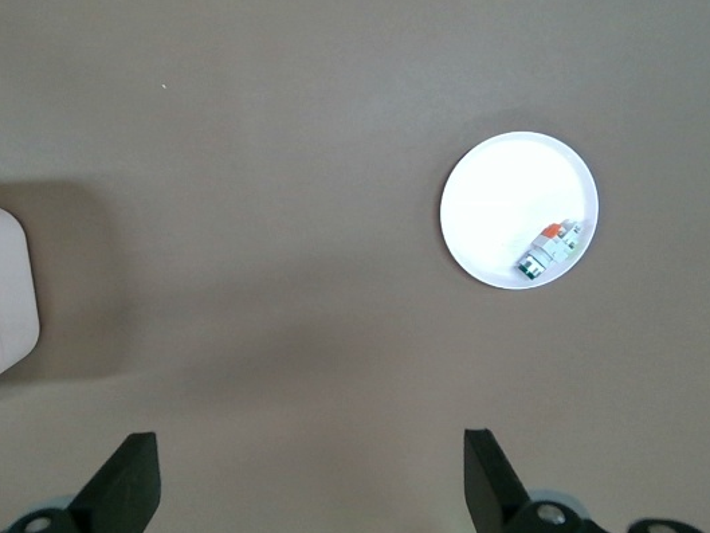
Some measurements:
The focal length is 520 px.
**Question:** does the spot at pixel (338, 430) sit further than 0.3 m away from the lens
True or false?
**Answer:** True.

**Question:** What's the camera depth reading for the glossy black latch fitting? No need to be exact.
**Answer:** I can't spot any glossy black latch fitting.

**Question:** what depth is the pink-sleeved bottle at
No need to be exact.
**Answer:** I don't see any pink-sleeved bottle in this image.

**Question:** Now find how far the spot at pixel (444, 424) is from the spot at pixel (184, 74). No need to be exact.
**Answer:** 0.54 m.

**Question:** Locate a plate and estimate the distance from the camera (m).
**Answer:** (490, 196), 0.62 m

